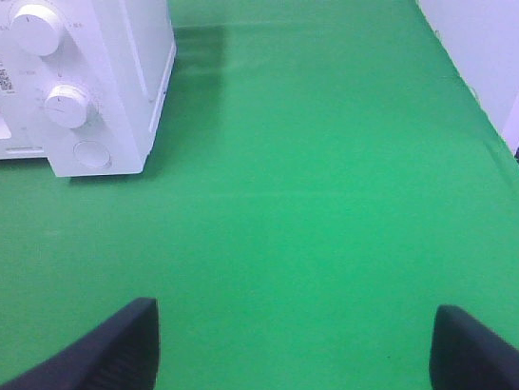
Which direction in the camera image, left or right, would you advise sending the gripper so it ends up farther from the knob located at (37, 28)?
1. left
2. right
2.
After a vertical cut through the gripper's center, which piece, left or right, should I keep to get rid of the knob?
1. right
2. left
1.
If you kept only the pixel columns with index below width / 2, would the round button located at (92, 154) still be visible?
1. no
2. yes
2.
